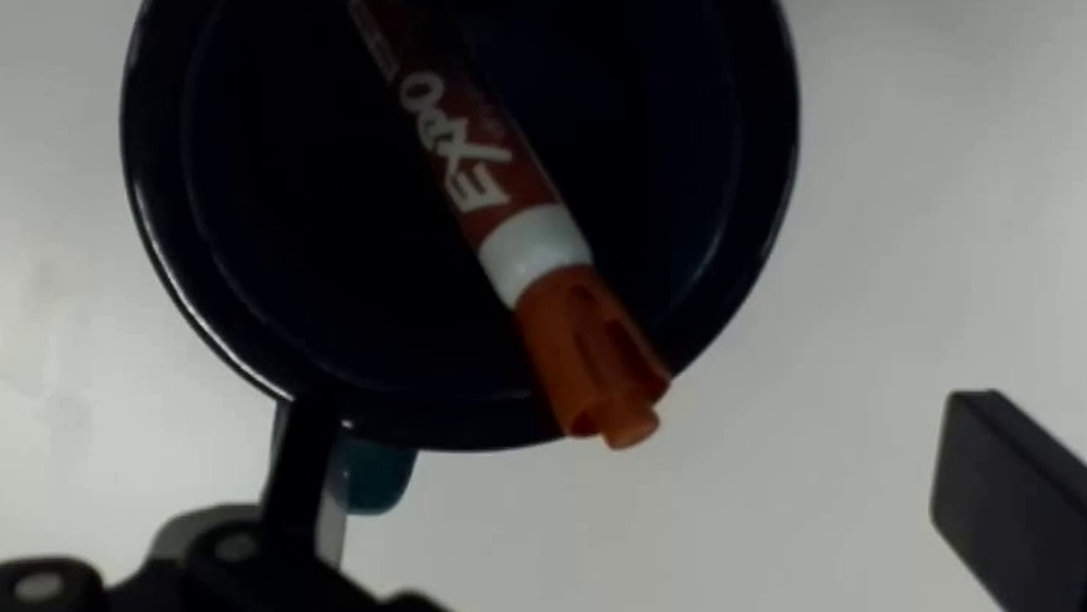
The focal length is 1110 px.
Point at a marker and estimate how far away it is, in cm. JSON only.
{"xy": [595, 364], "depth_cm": 16.8}
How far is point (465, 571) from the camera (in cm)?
30.1
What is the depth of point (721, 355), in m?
0.28
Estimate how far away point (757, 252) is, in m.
0.18
